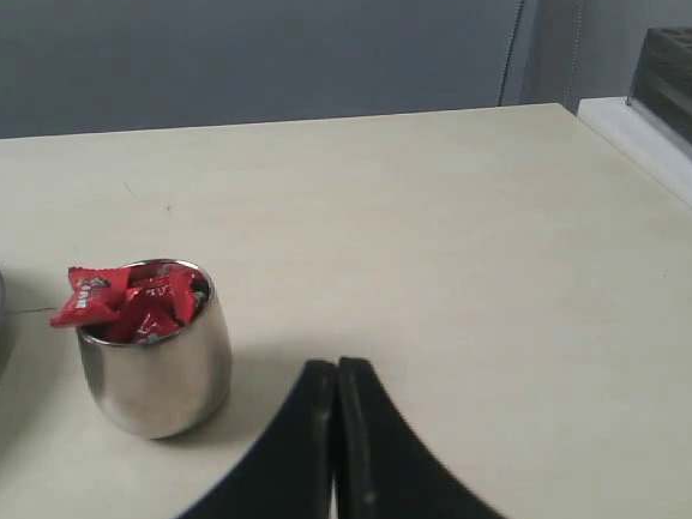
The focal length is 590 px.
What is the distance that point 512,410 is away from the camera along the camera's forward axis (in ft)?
1.10

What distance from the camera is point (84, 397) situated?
34.4 centimetres

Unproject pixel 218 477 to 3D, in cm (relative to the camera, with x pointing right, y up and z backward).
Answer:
(-6.4, -11.0, -30.2)

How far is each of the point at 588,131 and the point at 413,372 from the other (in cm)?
41.0

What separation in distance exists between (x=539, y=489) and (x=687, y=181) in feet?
1.18

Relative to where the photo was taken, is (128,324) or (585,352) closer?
(128,324)

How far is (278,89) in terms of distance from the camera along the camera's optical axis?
0.88 m

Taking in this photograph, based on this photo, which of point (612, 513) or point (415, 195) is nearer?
point (612, 513)

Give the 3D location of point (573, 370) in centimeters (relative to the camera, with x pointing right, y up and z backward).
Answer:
(13.7, -6.7, -36.1)

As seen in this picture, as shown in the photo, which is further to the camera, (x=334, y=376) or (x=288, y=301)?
(x=288, y=301)

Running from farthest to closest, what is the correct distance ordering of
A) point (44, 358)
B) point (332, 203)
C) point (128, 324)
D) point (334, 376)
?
point (332, 203) > point (44, 358) > point (128, 324) > point (334, 376)

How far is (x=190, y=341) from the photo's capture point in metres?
0.28

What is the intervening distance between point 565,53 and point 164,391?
859 millimetres

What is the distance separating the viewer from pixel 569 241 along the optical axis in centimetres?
47.1

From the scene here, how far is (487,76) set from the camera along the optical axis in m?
0.96

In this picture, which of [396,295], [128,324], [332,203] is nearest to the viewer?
[128,324]

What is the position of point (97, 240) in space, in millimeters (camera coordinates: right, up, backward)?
(-199, 15, -474)

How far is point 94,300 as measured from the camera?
0.898 ft

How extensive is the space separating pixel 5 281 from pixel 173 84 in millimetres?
487

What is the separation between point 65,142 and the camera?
0.63 metres

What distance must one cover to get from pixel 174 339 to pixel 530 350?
0.720ft

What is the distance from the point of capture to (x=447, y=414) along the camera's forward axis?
1.095 ft

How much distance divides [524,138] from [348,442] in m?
0.59
